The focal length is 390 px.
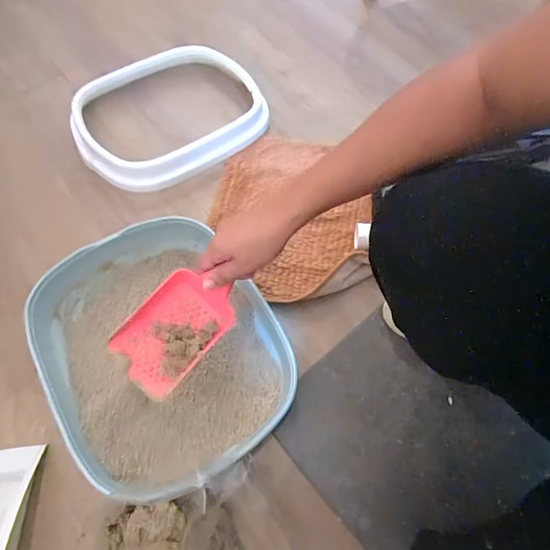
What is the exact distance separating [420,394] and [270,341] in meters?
0.25

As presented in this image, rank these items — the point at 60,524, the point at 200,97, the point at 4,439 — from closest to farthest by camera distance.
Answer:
the point at 60,524 < the point at 4,439 < the point at 200,97

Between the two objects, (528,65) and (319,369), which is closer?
(528,65)

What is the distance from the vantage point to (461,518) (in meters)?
0.51

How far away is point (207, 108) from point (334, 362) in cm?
63.5

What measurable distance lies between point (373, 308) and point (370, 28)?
0.86 m

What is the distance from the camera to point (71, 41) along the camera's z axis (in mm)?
946

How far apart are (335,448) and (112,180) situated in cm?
61.2

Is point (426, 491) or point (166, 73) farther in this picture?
point (166, 73)

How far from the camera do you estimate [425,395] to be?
603 mm

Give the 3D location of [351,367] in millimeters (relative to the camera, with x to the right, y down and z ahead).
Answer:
(120, 145, 604)

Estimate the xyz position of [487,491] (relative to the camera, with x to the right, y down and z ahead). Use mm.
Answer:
(288, 294, 523)

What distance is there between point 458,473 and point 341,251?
384 millimetres

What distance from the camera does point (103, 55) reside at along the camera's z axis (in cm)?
97.2

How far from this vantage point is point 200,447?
1.780ft

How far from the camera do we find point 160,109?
0.84 m

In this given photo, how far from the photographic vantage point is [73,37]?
940 mm

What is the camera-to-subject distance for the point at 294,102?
0.89 metres

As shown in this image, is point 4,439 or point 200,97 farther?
point 200,97

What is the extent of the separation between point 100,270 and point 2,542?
38.7cm

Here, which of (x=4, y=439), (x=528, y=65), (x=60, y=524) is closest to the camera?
(x=528, y=65)

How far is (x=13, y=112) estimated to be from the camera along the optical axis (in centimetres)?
83.9

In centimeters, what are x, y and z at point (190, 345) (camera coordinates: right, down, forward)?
(-9.6, 8.0, 44.0)
